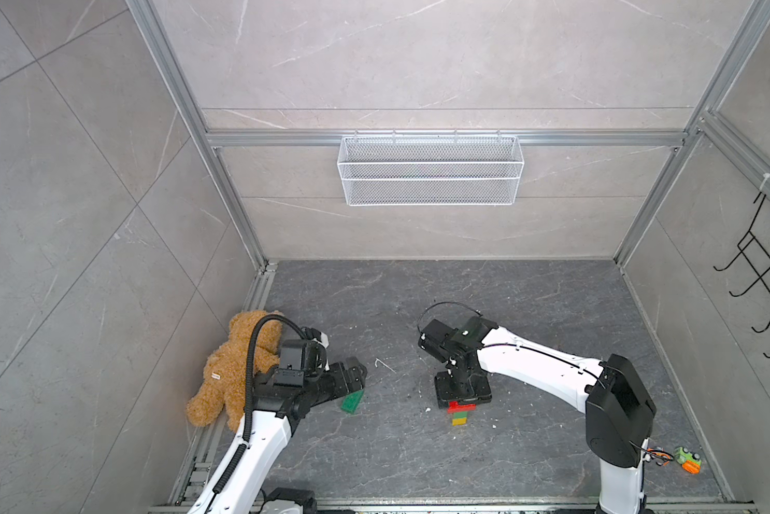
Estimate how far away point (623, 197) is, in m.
1.10
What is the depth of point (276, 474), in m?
0.82
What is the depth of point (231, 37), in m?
0.78
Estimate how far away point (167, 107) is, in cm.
84.2
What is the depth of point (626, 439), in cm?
48.3
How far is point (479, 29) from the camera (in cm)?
76.9
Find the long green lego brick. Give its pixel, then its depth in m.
(350, 402), 0.912 m
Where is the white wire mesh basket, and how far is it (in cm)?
(388, 175), 90.2 cm
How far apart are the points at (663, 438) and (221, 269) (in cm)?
118.7
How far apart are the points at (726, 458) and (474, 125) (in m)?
0.99
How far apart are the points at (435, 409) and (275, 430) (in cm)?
46.3
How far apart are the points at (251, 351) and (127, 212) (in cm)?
39.5
